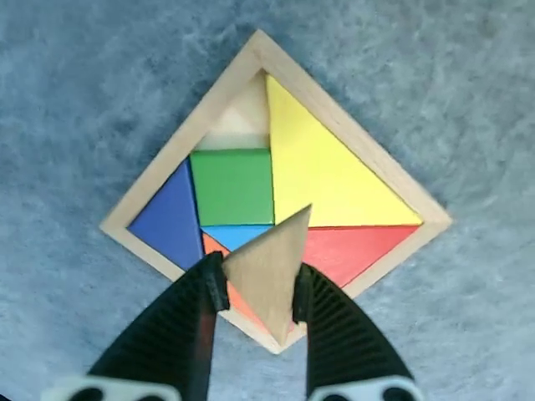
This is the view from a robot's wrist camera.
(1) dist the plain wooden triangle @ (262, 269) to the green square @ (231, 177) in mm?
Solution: approx 61 mm
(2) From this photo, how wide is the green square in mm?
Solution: Roughly 35 mm.
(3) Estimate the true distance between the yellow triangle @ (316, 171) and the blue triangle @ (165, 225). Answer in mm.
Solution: About 76 mm apart.
